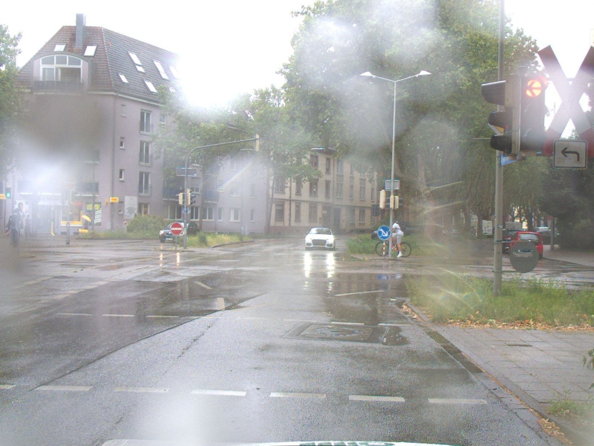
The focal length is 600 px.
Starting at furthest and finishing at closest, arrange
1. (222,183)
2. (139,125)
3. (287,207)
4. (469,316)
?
1. (287,207)
2. (222,183)
3. (139,125)
4. (469,316)

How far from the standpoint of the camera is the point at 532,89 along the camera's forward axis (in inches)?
274

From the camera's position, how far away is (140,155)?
56.0 meters

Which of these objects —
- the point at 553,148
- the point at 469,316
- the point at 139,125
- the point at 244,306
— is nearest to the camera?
the point at 553,148

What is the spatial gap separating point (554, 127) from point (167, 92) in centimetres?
5617

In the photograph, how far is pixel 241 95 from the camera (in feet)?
190

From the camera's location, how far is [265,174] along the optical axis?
215 feet

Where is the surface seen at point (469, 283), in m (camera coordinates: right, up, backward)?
(3.12, -1.04, -10.75)

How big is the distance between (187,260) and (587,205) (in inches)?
1034

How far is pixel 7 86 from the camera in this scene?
37.9m

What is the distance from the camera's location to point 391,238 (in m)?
29.6

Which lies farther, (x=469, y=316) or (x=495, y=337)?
(x=469, y=316)

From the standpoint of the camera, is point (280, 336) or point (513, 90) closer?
point (513, 90)

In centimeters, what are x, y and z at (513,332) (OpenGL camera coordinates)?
(310, -149, -852)

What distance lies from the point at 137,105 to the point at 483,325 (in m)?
51.0

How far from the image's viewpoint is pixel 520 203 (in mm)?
7113

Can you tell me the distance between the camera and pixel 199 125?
53.5 meters

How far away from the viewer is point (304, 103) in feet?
116

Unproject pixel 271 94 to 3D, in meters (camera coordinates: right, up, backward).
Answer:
(-2.68, 12.93, -63.58)

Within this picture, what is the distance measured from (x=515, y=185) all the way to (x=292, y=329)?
3479 millimetres

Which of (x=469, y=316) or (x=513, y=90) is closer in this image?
(x=513, y=90)

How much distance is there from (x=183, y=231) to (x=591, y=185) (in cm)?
2769

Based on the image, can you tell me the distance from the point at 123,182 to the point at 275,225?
24318 mm
